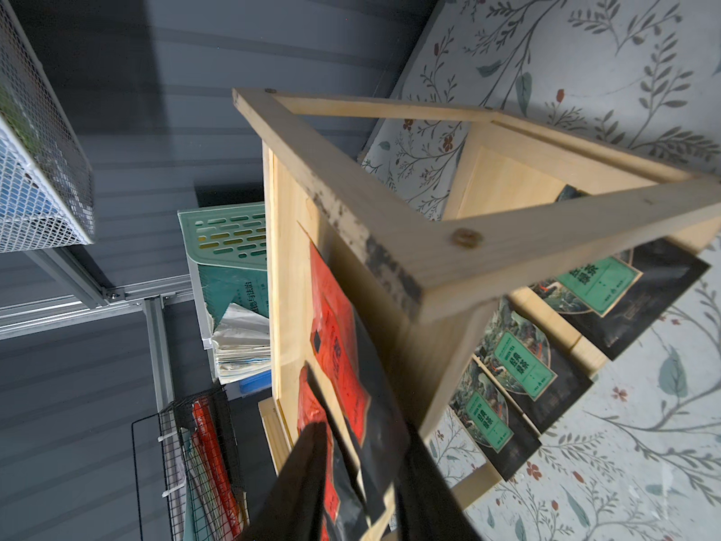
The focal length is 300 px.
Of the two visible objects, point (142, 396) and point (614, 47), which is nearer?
point (614, 47)

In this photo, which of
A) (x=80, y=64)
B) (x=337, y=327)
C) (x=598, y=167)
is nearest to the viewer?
(x=337, y=327)

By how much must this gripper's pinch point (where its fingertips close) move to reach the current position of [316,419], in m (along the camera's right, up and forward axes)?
(-0.026, -0.031, 0.081)

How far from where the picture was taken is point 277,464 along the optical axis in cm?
30.4

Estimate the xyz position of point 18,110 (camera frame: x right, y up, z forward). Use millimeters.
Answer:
(-219, 95, 192)

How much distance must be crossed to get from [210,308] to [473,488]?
1.175ft

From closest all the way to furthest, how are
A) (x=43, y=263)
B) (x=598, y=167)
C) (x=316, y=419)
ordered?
(x=316, y=419) < (x=598, y=167) < (x=43, y=263)

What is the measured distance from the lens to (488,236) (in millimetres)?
71

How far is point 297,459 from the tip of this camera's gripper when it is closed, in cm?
2.6

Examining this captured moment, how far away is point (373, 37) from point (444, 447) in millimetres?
508

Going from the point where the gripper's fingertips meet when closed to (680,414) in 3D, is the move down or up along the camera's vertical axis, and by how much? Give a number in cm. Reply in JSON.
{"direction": "down", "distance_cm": 4.1}

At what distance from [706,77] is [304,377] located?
0.284m

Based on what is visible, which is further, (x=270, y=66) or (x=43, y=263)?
(x=43, y=263)

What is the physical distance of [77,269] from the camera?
52.1 cm

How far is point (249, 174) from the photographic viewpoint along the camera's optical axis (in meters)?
0.483

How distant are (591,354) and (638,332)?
3.7 centimetres

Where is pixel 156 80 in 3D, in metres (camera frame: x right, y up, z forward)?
(-0.216, 0.188, 0.317)

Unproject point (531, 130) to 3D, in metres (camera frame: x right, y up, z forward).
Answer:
(0.134, 0.102, 0.236)

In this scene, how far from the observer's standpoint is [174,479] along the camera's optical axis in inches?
22.71

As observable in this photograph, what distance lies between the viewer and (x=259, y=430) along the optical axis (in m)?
0.675

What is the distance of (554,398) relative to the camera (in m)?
0.250

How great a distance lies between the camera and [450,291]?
57 mm

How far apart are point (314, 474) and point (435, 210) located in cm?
32.8

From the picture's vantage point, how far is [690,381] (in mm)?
197

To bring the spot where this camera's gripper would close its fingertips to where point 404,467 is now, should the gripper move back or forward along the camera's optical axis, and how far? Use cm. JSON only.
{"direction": "back", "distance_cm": 1.8}

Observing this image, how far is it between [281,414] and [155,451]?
45.3 centimetres
